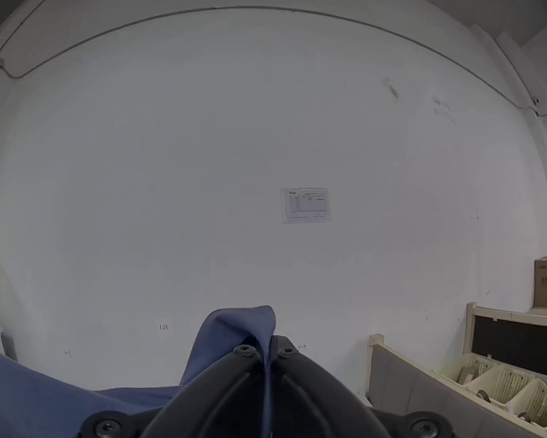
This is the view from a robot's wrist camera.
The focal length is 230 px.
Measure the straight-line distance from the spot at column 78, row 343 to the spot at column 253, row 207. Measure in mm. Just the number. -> 1144
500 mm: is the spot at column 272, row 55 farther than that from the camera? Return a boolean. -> True
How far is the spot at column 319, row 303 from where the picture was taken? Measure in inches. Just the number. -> 37
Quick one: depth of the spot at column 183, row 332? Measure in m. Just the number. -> 0.83
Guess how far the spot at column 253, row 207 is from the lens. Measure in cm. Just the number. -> 98
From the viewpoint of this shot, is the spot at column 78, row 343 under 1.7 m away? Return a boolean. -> True
